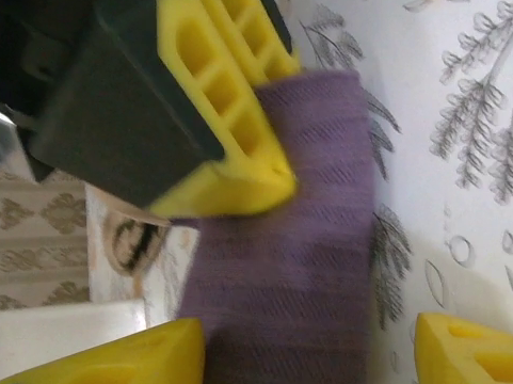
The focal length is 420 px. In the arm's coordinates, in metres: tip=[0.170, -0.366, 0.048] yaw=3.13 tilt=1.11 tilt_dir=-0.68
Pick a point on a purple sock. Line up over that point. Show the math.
Purple sock: at (286, 282)
Where the gripper would land: (318, 335)
Offset right in the image: about -0.007 m
Offset up in the image: about 0.012 m
Image right, in the arm's axes = (cos(yaw), sin(yaw)) = (cos(3.13), sin(3.13)) = (-1.000, 0.012)
Image up, in the arm's axes = (-sin(yaw), cos(yaw)) = (-0.012, -1.000)
Move = offset right * image right + offset up * image up = -0.007 * (-1.000, 0.012) + 0.012 * (-0.012, -1.000) = (0.007, -0.012) m
Target = tip + move = (0.170, -0.366) + (0.007, -0.012) = (0.177, -0.378) m
Length of the move = sqrt(0.007^2 + (-0.012)^2) = 0.014 m
Already lined up (within 0.02 m)? 0.014 < 0.02, so yes
